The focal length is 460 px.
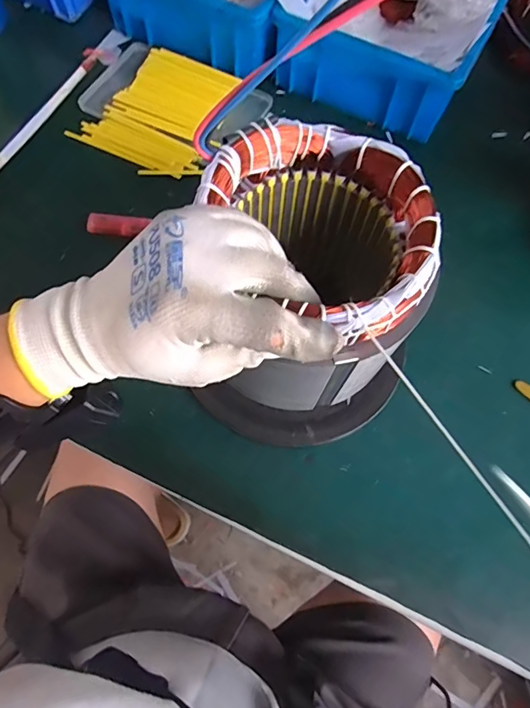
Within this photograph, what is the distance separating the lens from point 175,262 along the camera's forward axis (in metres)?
0.20

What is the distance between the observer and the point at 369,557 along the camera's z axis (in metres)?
0.36

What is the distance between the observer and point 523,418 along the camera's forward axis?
399mm

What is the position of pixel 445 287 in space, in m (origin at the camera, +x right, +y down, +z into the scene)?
(0.179, -0.066, 0.461)

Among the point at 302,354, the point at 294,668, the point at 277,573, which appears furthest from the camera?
the point at 277,573

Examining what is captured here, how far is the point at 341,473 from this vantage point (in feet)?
1.24

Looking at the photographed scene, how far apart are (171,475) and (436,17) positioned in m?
0.52

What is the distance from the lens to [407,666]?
0.50m

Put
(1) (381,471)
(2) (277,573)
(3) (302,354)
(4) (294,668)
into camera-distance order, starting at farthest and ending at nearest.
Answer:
(2) (277,573) > (4) (294,668) > (1) (381,471) > (3) (302,354)

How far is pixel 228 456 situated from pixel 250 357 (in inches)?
6.72

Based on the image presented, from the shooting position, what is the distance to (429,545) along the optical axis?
354 millimetres

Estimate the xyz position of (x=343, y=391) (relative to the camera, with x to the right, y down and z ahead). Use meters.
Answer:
(0.060, 0.028, 0.356)

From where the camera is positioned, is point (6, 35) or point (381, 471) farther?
point (6, 35)

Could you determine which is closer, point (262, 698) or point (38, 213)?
point (262, 698)

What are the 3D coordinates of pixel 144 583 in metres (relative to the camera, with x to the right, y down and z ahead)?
(-0.132, 0.250, 0.506)

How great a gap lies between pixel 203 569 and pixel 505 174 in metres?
0.95

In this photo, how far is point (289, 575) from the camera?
1032 mm

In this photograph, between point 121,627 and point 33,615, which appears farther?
point 33,615

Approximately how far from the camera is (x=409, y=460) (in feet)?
1.23

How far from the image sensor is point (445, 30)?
1.546 ft

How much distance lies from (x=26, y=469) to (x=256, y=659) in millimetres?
895

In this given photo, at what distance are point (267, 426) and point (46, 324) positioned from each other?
200 millimetres
